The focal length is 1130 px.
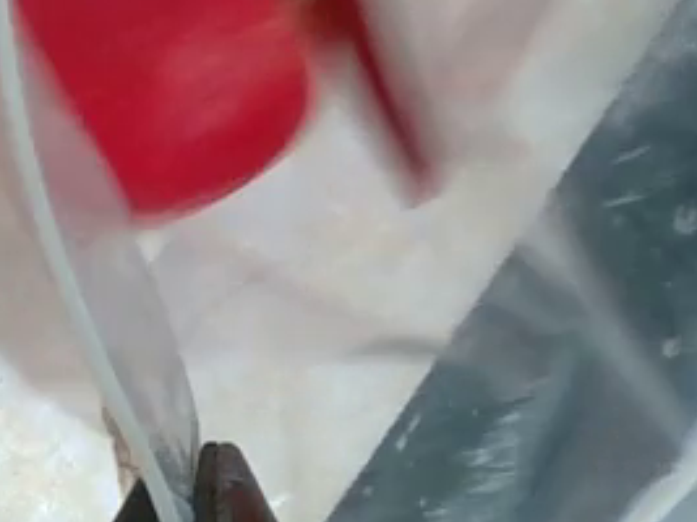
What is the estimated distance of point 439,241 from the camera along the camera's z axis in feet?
1.421

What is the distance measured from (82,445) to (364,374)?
0.357ft

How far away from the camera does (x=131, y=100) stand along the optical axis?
0.207 m

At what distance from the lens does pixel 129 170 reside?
0.215m

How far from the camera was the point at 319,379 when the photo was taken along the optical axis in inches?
16.27

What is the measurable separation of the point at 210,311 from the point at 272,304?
0.024 m

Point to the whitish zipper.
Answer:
[48,225]

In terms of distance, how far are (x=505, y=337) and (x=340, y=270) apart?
7.6cm

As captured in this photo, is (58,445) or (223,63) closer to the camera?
(223,63)

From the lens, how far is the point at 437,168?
43.0 cm

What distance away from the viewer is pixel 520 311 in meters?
0.450

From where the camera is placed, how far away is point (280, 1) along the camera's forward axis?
0.214 metres

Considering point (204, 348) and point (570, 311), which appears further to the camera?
point (570, 311)

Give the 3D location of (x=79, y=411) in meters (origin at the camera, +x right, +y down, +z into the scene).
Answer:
(-0.091, 0.051, 0.372)

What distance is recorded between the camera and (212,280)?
1.284ft

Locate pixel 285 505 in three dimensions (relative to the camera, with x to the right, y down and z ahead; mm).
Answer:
(-24, 90, 411)

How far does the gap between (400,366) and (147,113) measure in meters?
0.236

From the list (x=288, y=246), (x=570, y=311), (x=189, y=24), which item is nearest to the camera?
(x=189, y=24)
